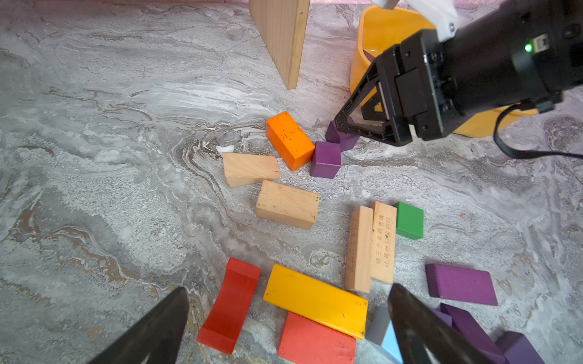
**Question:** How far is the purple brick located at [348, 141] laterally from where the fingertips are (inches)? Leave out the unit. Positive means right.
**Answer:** 2.8

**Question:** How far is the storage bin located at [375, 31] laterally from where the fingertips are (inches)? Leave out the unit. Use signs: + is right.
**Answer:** 5.6

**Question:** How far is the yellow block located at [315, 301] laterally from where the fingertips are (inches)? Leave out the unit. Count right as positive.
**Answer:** 0.9

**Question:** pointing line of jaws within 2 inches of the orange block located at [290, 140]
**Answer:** Yes

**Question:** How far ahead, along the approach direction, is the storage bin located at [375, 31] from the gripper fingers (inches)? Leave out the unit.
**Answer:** 13.3

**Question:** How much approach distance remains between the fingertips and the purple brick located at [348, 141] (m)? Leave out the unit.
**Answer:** 0.179

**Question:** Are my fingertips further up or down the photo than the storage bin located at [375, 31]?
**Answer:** Down

